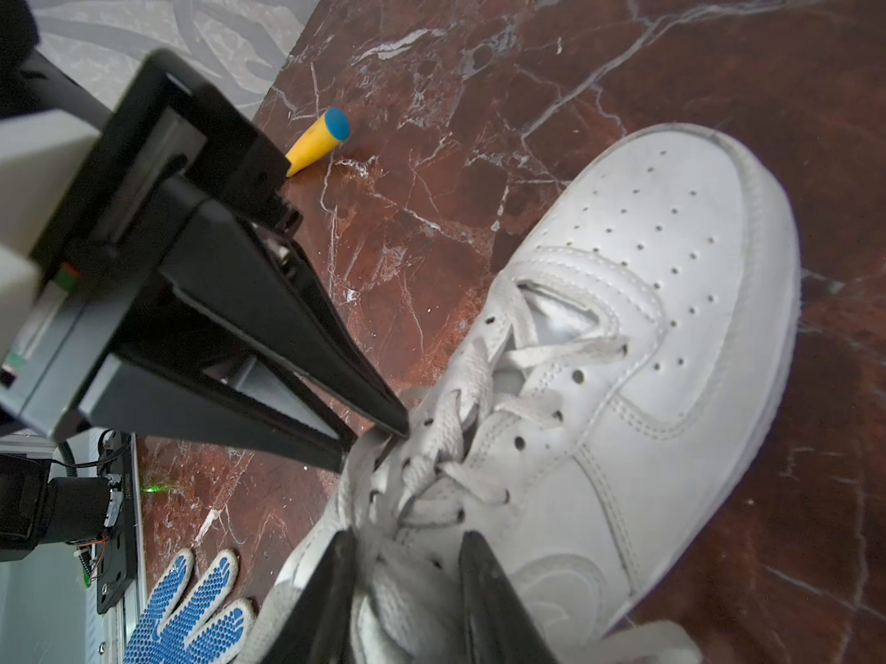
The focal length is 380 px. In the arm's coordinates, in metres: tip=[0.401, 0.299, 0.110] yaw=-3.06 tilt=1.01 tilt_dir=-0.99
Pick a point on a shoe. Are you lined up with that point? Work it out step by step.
Shoe: pixel (592, 420)
Going straight down, the gripper lands at: (399, 548)
Gap right in the image ~ 0.043 m
Gap up in the image ~ 0.030 m
Image right, in the arm's axes = (cos(yaw), sin(yaw)) = (cos(-3.06), sin(-3.06)) = (-0.997, -0.082)
Image up, in the arm's axes = (-sin(yaw), cos(yaw)) = (0.082, -0.997)
Move = gap right * image right + gap up * image up = 0.043 * (-0.997, -0.082) + 0.030 * (0.082, -0.997) = (-0.040, -0.033) m
Goal = tip + move = (0.401, 0.299) + (-0.040, -0.033) = (0.361, 0.266) m
Distance to move = sqrt((-0.040)**2 + (-0.033)**2) = 0.052 m
Lined up (within 0.02 m)? 0.052 >= 0.02, so no
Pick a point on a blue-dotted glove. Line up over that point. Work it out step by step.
Blue-dotted glove: pixel (171, 637)
Going straight down, the gripper lands at: (399, 548)
Gap right in the image ~ -0.313 m
Gap up in the image ~ -0.092 m
Image right, in the arm's axes = (cos(yaw), sin(yaw)) = (cos(-3.06), sin(-3.06)) = (-0.997, -0.082)
Image up, in the arm's axes = (-sin(yaw), cos(yaw)) = (0.082, -0.997)
Move = gap right * image right + gap up * image up = -0.313 * (-0.997, -0.082) + (-0.092) * (0.082, -0.997) = (0.305, 0.117) m
Goal = tip + move = (0.401, 0.299) + (0.305, 0.117) = (0.706, 0.416) m
Distance to move = sqrt(0.305**2 + 0.117**2) = 0.327 m
Lined up before the move (within 0.02 m)? 0.327 >= 0.02, so no
